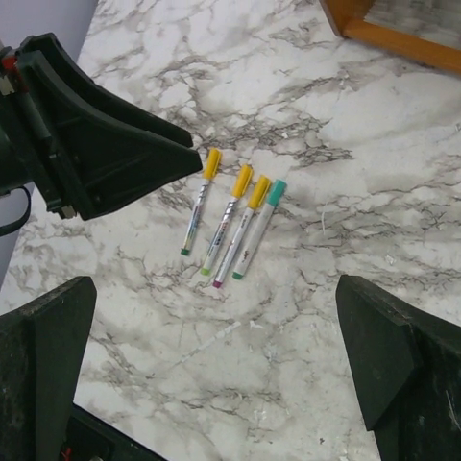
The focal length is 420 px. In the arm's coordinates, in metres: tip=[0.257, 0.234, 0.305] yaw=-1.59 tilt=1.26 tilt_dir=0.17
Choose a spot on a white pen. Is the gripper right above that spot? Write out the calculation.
White pen: pixel (245, 175)
Spot straight below the gripper: (382, 339)
Gap right in the image ~ -0.133 m
Gap up in the image ~ 0.198 m
Image right, in the arm's axes = (cos(yaw), sin(yaw)) = (cos(-1.59), sin(-1.59)) = (-0.019, -1.000)
Image up, in the arm's axes = (-sin(yaw), cos(yaw)) = (1.000, -0.019)
Move = gap right * image right + gap up * image up = -0.133 * (-0.019, -1.000) + 0.198 * (1.000, -0.019) = (0.201, 0.129) m
New position = tip + move = (0.257, 0.234) + (0.201, 0.129) = (0.458, 0.363) m
Distance to move = sqrt(0.201**2 + 0.129**2) = 0.239 m
Lined up (within 0.02 m)? 0.239 >= 0.02, so no
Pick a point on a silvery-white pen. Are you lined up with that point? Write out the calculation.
Silvery-white pen: pixel (213, 157)
Spot straight below the gripper: (382, 339)
Gap right in the image ~ -0.177 m
Gap up in the image ~ 0.234 m
Image right, in the arm's axes = (cos(yaw), sin(yaw)) = (cos(-1.59), sin(-1.59)) = (-0.019, -1.000)
Image up, in the arm's axes = (-sin(yaw), cos(yaw)) = (1.000, -0.019)
Move = gap right * image right + gap up * image up = -0.177 * (-0.019, -1.000) + 0.234 * (1.000, -0.019) = (0.237, 0.173) m
New position = tip + move = (0.257, 0.234) + (0.237, 0.173) = (0.494, 0.407) m
Distance to move = sqrt(0.237**2 + 0.173**2) = 0.293 m
Lined up (within 0.02 m)? 0.293 >= 0.02, so no
